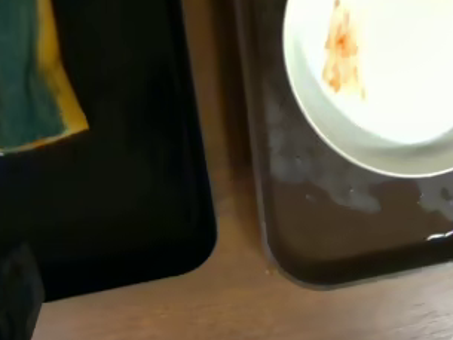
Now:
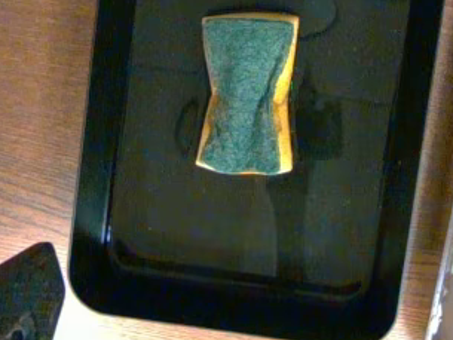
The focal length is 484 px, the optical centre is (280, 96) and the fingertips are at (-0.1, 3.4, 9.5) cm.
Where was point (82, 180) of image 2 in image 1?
out of view
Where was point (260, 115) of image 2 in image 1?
[29, 82]
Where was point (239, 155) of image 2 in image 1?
[20, 128]
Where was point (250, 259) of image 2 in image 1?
[82, 226]
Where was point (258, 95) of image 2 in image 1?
[20, 63]
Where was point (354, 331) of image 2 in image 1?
[193, 256]
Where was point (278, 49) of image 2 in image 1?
[27, 12]
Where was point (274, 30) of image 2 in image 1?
out of view
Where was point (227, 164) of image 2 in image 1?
[11, 140]
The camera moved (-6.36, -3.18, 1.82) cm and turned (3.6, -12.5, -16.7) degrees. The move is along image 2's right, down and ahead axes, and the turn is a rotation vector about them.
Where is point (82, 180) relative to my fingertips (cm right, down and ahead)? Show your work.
Match in image 1: out of view, so can't triangulate
Depth by eye ≈ 27.1 cm
Right of the camera = (x - centre x) · depth / focal length = (82 - 280) · 27.1 / 484 = -11.1 cm
Down from the camera = (y - centre y) · depth / focal length = (180 - 96) · 27.1 / 484 = 4.7 cm
Offset = (right, down, depth) - fingertips = (-11.1, 4.7, 27.1) - (-0.1, 3.4, 9.5) = (-11.0, 1.3, 17.6) cm
Between the fingers? no
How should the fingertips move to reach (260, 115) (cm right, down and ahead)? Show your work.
Match in image 1: (29, 82)
Lens distortion: small
Corrected for the turn = (29, 82) rotated by (-3.6, 12.5, 16.7) degrees = (159, 61)
Disparity in x = 159 - 260 = -101 px
Pixels from centre = 159 - 280 = -121 px
Depth = (focal length · move right - pixels from centre · move ahead) / disparity = (484 · (-6.36) - (-121) · 1.82) / (-101) = (-3078.24 - (-220.22)) / (-101) = -2858.02 / (-101) = 28.3 cm
Right of the camera = (x - centre x) · depth / focal length = (260 - 280) · 28.3 / 484 = -1.2 cm
Down from the camera = (y - centre y) · depth / focal length = (115 - 96) · 28.3 / 484 = 1.1 cm
Offset = (right, down, depth) - fingertips = (-1.2, 1.1, 28.3) - (-0.1, 3.4, 9.5) = (-1.1, -2.3, 18.8) cm
Between the fingers? no
